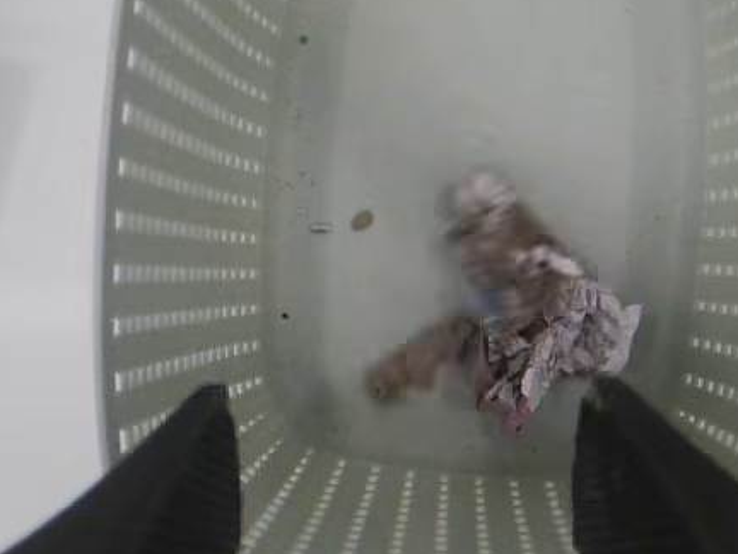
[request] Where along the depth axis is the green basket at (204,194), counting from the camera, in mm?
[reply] 217 millimeters
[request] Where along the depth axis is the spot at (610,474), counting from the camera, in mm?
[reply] 102 millimeters
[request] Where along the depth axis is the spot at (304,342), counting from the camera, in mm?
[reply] 256 millimeters
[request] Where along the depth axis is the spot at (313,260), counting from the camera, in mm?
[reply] 256 millimeters
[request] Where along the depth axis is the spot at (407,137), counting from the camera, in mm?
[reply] 255 millimeters
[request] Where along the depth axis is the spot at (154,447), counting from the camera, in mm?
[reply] 100 millimeters
